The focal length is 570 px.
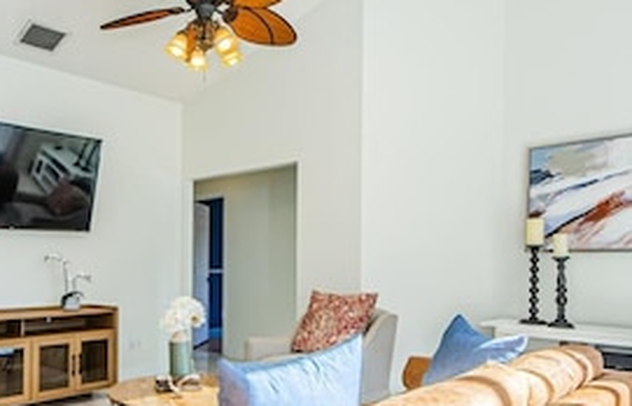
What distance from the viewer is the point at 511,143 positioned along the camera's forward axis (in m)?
4.49

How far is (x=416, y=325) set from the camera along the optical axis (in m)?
4.40

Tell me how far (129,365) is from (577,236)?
12.1 ft

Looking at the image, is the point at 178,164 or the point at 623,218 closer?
the point at 623,218

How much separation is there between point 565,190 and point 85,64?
12.2ft

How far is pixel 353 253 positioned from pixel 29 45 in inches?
117

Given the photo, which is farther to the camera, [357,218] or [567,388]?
[357,218]

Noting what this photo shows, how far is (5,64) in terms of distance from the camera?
4336mm

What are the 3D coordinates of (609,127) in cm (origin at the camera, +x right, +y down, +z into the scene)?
(173, -41, 414)

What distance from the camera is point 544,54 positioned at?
14.6 feet

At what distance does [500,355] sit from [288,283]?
4187 mm

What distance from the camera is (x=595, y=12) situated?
429 cm

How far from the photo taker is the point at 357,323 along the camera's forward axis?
12.7ft

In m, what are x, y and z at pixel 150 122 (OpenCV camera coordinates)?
(-1.65, -0.76, 5.49)

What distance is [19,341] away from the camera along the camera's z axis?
147 inches

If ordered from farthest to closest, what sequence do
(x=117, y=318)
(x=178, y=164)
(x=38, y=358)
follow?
(x=178, y=164) > (x=117, y=318) > (x=38, y=358)

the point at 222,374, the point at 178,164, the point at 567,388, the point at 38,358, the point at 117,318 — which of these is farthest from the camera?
the point at 178,164

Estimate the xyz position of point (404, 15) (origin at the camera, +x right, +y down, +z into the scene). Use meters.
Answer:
(0.56, -1.31, 4.64)

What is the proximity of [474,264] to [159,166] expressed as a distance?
2.99 metres

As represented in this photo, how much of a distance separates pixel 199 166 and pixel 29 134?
1.76 metres

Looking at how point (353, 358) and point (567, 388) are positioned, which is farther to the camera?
point (567, 388)

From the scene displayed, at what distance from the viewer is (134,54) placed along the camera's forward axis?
4788 mm

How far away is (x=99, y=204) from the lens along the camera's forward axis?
4930 millimetres
